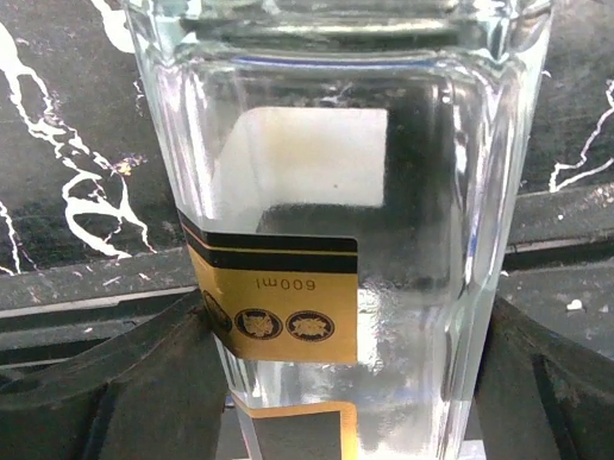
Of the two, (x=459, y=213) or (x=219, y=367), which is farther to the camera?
(x=219, y=367)

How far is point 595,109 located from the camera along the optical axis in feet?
0.449

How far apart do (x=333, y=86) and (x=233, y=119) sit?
17 millimetres

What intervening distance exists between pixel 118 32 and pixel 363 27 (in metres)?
0.087

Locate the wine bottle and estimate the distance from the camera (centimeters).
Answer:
(339, 239), 9.4 centimeters

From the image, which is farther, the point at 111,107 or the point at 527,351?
the point at 111,107

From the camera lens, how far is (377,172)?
86 millimetres

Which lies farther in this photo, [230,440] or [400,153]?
[230,440]

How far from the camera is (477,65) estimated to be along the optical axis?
2.97 inches

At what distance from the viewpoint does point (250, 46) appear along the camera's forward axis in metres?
0.076

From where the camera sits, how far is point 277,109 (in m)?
0.081

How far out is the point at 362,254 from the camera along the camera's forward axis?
9.6 cm

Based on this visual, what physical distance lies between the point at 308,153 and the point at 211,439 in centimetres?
7.5

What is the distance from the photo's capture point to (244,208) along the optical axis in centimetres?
9.2

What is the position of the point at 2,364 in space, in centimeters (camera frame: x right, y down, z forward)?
(-14.0, 6.2, 25.1)

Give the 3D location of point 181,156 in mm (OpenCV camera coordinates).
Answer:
(-21, -13, 90)

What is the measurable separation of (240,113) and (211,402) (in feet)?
0.232

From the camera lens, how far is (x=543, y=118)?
0.140m
